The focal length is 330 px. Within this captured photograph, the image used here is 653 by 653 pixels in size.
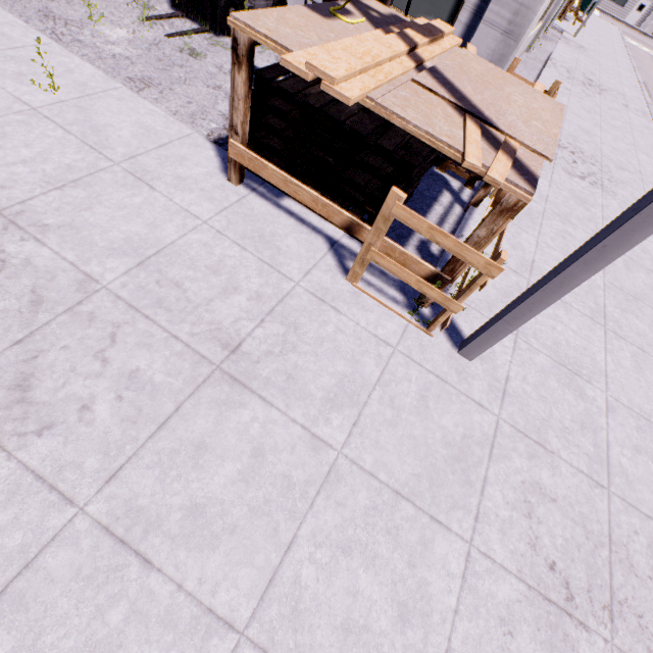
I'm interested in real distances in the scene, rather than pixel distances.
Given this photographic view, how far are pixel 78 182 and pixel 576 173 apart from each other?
9.81m

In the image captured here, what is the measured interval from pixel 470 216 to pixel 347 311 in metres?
3.22

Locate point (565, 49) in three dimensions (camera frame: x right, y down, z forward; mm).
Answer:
(12744, -14755, 17391)

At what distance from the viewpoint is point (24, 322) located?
254 cm

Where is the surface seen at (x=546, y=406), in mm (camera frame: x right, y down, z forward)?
(2414, 879, 3584)

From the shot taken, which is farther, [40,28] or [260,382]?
[40,28]

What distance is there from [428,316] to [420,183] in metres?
3.11

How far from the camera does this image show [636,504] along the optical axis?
127 inches

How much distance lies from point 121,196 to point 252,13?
7.08ft

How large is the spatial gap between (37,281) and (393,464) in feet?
11.1

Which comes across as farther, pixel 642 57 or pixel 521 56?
pixel 642 57

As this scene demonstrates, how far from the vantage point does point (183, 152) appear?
415 centimetres

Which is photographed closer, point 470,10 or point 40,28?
point 40,28

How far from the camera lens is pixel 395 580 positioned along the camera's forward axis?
2.32 meters

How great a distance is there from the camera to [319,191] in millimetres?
4016

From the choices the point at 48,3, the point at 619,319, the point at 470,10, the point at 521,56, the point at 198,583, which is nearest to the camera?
the point at 198,583

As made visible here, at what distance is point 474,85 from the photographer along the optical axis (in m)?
3.50

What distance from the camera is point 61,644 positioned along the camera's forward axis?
174 cm

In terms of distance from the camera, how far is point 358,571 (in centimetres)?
228

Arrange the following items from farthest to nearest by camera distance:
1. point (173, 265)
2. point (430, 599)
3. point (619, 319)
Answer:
point (619, 319) > point (173, 265) > point (430, 599)

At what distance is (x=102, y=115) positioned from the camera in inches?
161

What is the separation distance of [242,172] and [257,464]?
11.0 ft

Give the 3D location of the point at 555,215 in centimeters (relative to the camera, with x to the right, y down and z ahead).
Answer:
(436, -211, 621)
